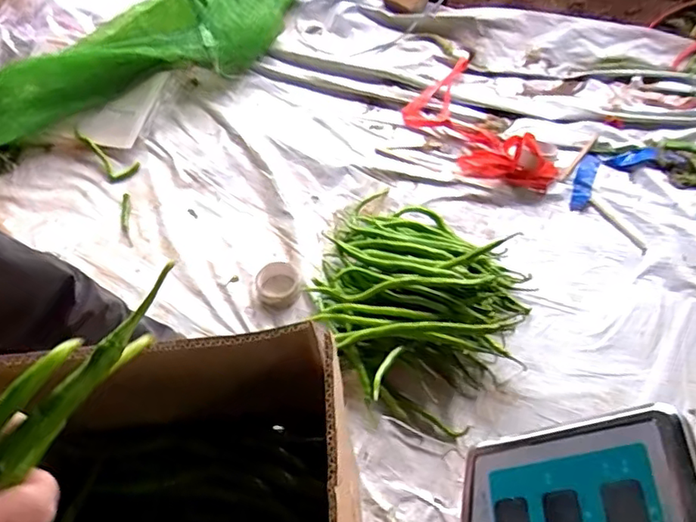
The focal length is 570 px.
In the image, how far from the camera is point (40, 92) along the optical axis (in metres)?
1.485

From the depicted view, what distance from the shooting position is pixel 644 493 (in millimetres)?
300

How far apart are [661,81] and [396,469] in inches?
44.18

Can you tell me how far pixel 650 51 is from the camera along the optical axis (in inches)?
54.48

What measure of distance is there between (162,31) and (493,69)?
2.863ft

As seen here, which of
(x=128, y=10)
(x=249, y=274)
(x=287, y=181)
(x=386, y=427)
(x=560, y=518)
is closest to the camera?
(x=560, y=518)

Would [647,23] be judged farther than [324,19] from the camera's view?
No

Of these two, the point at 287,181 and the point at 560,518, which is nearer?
the point at 560,518

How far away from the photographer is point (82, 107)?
1489mm

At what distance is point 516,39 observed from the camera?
147.5 centimetres

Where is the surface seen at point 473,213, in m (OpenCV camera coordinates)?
(0.281, -0.105, 1.252)

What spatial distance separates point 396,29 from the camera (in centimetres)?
156.5

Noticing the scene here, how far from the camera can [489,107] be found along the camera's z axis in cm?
143.6

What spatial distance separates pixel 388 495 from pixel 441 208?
2.039ft

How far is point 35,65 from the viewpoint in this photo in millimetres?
1496

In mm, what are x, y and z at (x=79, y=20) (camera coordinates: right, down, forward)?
(-743, -665, 1609)

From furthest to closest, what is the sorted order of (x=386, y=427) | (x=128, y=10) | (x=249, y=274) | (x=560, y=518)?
1. (x=128, y=10)
2. (x=249, y=274)
3. (x=386, y=427)
4. (x=560, y=518)

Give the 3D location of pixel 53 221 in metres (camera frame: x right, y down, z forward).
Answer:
(-0.682, -0.092, 1.352)

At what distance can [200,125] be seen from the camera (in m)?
1.485

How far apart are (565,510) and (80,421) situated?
46.9 centimetres

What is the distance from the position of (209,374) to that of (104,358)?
0.709 ft

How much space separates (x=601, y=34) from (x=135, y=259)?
1270 mm

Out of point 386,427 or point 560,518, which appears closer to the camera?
point 560,518
